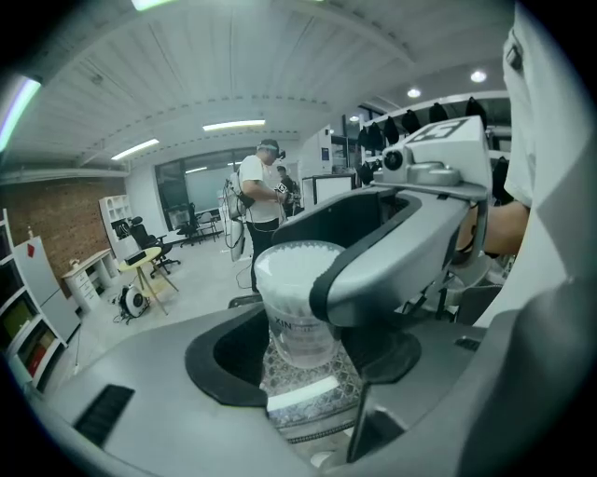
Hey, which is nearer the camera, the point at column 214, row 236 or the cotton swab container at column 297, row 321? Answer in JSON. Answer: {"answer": "cotton swab container at column 297, row 321"}
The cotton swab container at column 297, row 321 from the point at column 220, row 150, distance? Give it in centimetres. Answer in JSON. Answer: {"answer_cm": 511.0}
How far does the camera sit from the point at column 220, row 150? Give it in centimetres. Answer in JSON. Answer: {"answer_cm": 358.4}
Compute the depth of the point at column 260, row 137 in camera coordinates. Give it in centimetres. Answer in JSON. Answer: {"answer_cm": 375.8}
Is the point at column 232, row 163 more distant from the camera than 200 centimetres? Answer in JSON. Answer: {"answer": true}
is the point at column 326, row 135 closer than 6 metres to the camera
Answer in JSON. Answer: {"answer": true}
